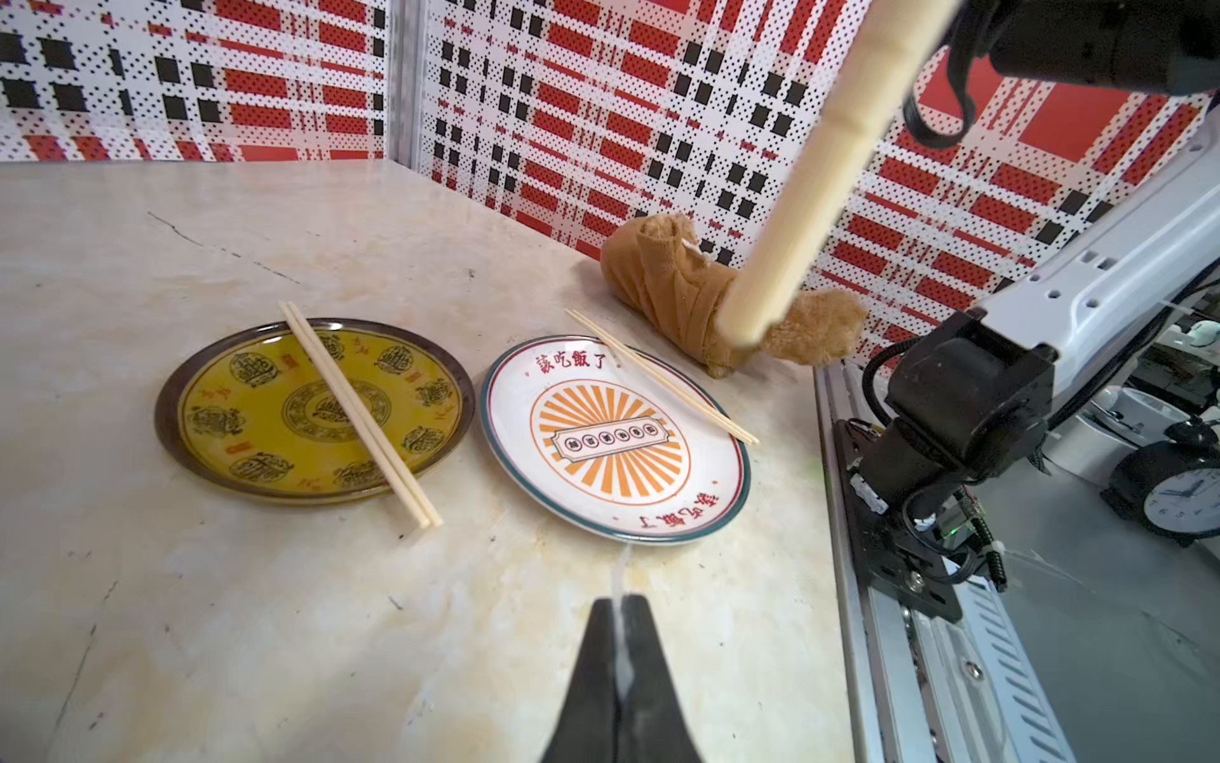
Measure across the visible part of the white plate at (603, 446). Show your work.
True span ≈ 18.5 cm
Edges: (492, 366), (718, 529)
Span in the image = √((718 − 492)² + (529 − 366)²) = 279 px
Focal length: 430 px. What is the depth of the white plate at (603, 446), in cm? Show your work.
Distance from the camera = focal length × true span / span in the image = 430 × 18.5 / 279 = 28.5 cm
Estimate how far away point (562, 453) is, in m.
0.289
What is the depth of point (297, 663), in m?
0.162
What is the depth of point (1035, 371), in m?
0.266
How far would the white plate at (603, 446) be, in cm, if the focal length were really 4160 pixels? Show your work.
Distance from the camera = focal length × true span / span in the image = 4160 × 18.5 / 279 = 275.8 cm
